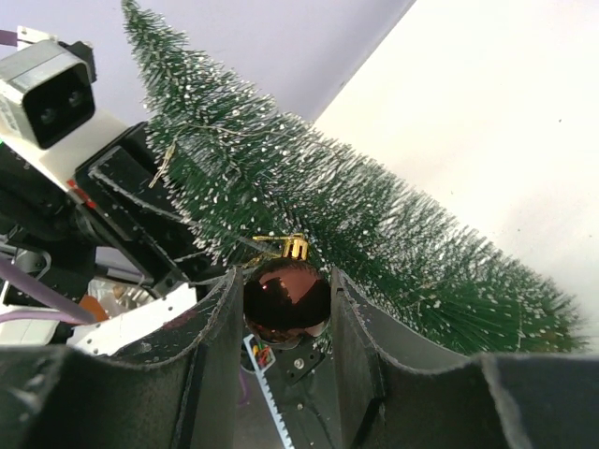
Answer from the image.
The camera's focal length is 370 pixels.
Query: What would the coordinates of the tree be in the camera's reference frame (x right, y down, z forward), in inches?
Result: (-0.9, -1.0, 6.2)
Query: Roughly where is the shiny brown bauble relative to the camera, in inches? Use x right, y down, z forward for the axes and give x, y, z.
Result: (-0.2, 0.9, 5.4)
